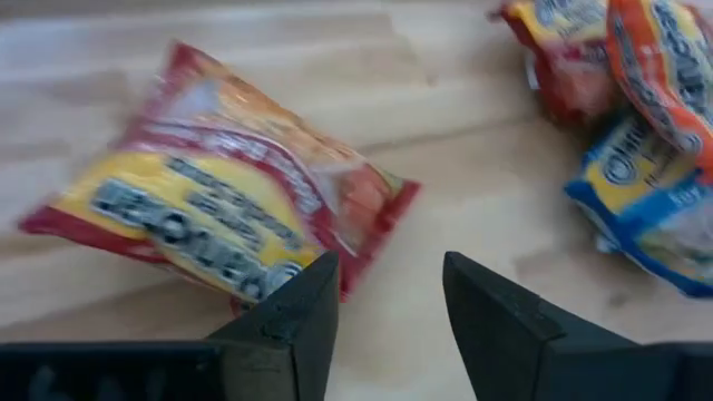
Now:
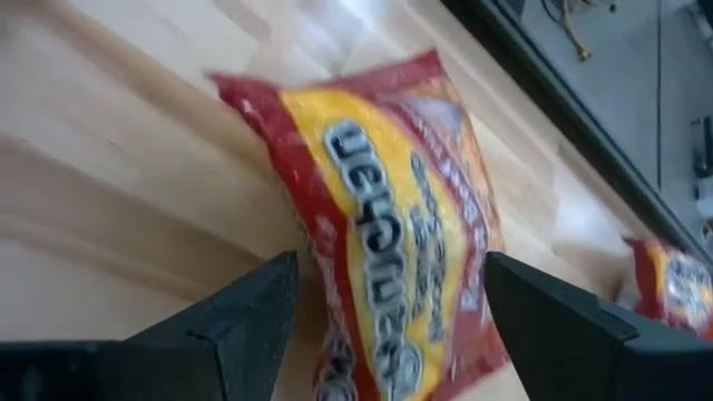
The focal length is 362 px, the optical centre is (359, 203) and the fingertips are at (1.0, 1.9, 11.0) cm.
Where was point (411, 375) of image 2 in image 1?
[286, 281]
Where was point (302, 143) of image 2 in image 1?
[83, 222]
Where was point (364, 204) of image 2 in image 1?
[144, 224]
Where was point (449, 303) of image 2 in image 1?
[291, 218]
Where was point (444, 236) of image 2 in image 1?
[236, 188]
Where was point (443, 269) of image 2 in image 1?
[257, 206]
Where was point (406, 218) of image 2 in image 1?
[182, 205]
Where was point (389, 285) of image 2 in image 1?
[209, 251]
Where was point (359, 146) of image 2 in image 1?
[116, 190]
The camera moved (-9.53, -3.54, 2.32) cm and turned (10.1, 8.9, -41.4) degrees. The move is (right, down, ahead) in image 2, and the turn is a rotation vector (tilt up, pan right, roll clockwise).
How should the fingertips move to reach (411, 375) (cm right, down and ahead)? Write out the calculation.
In image 1: (286, 281)
Lens distortion: small
With the camera's turn undone = (286, 281) rotated by (-10.1, -8.9, 41.4) degrees = (165, 255)
Shift in x = 165 - 411 = -246 px
Pixels from centre = 165 - 359 = -194 px
Depth = (focal length × move right - pixels from centre × move ahead) / shift = (362 × (-9.53) - (-194) × 2.32) / (-246) = (-3449.86 - (-450.08)) / (-246) = -2999.78 / (-246) = 12.2 cm
Right of the camera = (x - centre x) × depth / focal length = (411 - 359) × 12.2 / 362 = 1.8 cm
Down from the camera = (y - centre y) × depth / focal length = (375 - 203) × 12.2 / 362 = 5.8 cm
Offset = (right, down, depth) - fingertips = (1.8, 5.8, 12.2) - (1.0, 1.9, 11.0) = (0.8, 3.9, 1.2) cm
Would closing now pinch that exact spot? no
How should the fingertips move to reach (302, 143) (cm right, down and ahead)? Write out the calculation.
In image 1: (83, 222)
Lens distortion: small
With the camera's turn undone = (83, 222) rotated by (-10.1, -8.9, 41.4) degrees = (38, 57)
Shift in x = 38 - 302 = -264 px
Pixels from centre = 38 - 359 = -321 px
Depth = (focal length × move right - pixels from centre × move ahead) / shift = (362 × (-9.53) - (-321) × 2.32) / (-264) = (-3449.86 - (-744.72)) / (-264) = -2705.14 / (-264) = 10.2 cm
Right of the camera = (x - centre x) × depth / focal length = (302 - 359) × 10.2 / 362 = -1.6 cm
Down from the camera = (y - centre y) × depth / focal length = (143 - 203) × 10.2 / 362 = -1.7 cm
Offset = (right, down, depth) - fingertips = (-1.6, -1.7, 10.2) - (1.0, 1.9, 11.0) = (-2.6, -3.6, -0.8) cm
Would closing now pinch that exact spot? no
